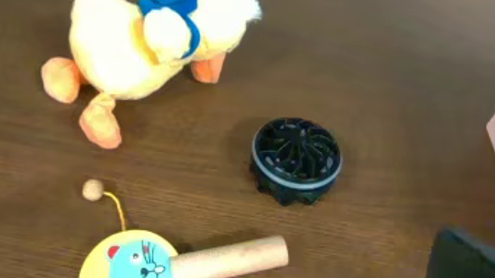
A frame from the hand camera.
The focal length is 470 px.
**What's the distance to the yellow cat-face rattle at [136, 274] from the camera position? Roughly is fine. Tell me briefly.**
22 cm.

**the black round wheel-like toy at [297, 159], width
Roughly is fine. Tell me briefly.**
I'd say 5 cm.

**Please compute the straight-line distance between the black round wheel-like toy at [297, 159] and the yellow cat-face rattle at [136, 274]. Roughly is fine. Tell me briefly.**
I get 11 cm.

**How far off is the black round wheel-like toy at [297, 159] from whoever took this picture? Roughly is fine. Tell me briefly.**
Depth: 27 cm.

